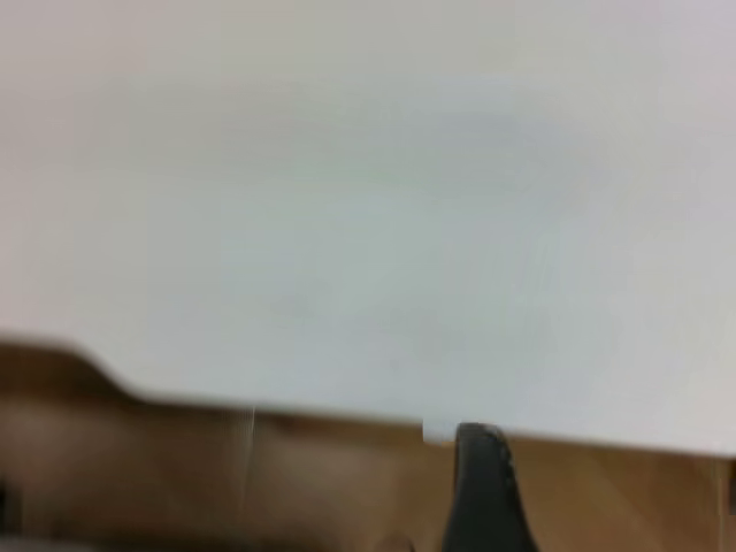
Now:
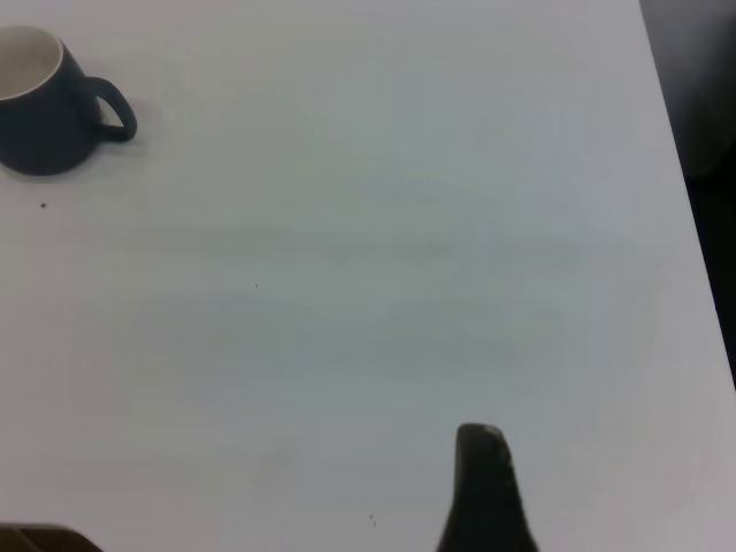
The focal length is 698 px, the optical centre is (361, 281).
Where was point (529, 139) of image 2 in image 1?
out of view
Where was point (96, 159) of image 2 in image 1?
out of view
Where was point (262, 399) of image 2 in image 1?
[279, 238]
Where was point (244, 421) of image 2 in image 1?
[258, 259]
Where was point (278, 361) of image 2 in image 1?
[297, 197]
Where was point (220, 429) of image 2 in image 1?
[232, 266]
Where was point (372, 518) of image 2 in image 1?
[386, 368]
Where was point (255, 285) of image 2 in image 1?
[275, 107]
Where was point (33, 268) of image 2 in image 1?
[24, 65]
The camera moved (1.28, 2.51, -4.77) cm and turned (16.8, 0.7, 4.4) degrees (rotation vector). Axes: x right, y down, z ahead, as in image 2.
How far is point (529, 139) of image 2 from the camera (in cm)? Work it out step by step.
In image 1: out of view, so can't triangulate
Depth by eye ≈ 58.2 cm
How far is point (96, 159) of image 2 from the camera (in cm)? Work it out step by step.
In image 1: out of view, so can't triangulate
Depth by eye ≈ 57.1 cm
